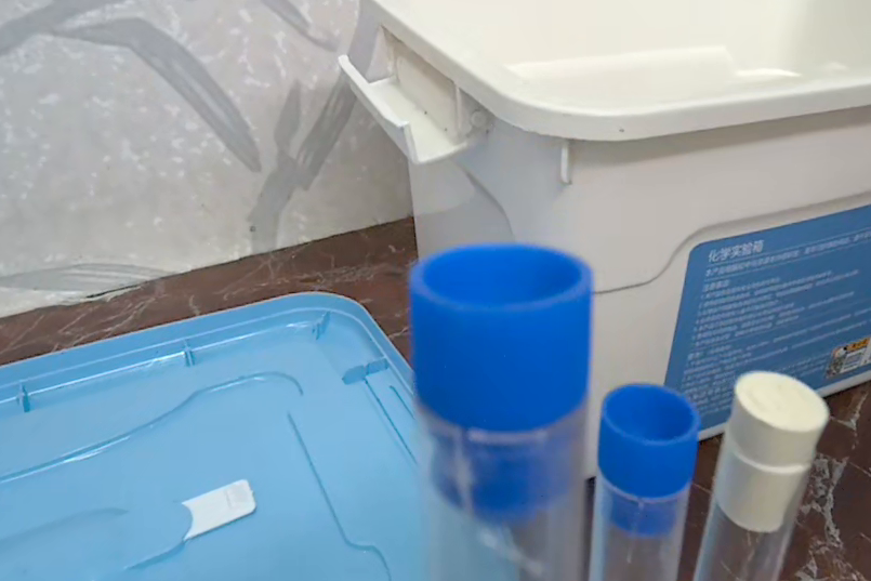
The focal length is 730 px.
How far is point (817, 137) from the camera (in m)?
0.270
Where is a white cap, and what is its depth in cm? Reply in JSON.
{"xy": [780, 410], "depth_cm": 12.0}
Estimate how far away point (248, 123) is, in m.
0.500
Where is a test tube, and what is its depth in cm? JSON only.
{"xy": [499, 437], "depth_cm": 5.7}
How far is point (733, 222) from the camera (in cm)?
27.6
